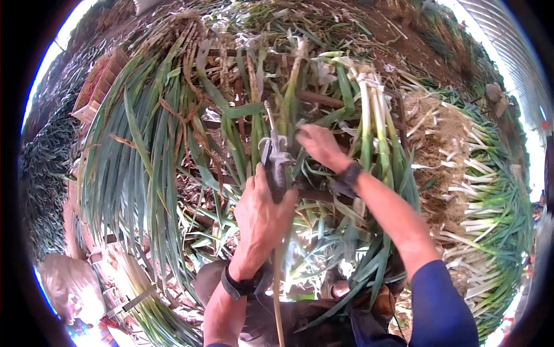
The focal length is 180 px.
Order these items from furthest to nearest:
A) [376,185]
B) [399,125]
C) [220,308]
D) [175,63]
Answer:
[399,125]
[175,63]
[376,185]
[220,308]

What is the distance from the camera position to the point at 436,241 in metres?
0.623

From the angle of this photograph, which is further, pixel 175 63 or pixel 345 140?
pixel 345 140

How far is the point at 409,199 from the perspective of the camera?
0.560m

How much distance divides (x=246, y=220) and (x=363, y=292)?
17.70 inches

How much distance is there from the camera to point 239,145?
0.513m

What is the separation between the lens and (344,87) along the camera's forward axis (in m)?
0.594

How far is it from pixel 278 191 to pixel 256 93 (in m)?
0.376

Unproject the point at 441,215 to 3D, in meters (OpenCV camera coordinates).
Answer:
(0.809, 0.206, 0.662)

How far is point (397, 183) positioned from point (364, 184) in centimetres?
31.2

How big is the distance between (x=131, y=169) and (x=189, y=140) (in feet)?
0.683

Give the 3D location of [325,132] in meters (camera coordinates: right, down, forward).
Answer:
(0.084, -0.101, 0.398)

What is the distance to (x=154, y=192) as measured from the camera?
33.1 centimetres

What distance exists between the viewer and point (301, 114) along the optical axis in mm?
850

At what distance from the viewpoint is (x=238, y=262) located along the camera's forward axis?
0.250m

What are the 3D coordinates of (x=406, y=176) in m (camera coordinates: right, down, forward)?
(0.422, -0.001, 0.540)

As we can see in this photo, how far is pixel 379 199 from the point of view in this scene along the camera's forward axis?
0.315 metres

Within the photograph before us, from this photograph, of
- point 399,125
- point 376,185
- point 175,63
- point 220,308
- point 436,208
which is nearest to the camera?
point 220,308

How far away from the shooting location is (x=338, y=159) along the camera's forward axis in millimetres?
369

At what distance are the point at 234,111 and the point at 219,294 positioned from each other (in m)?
0.471

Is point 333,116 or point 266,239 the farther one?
point 333,116

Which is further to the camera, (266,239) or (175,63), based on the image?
(175,63)

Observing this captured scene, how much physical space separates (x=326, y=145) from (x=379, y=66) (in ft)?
4.286
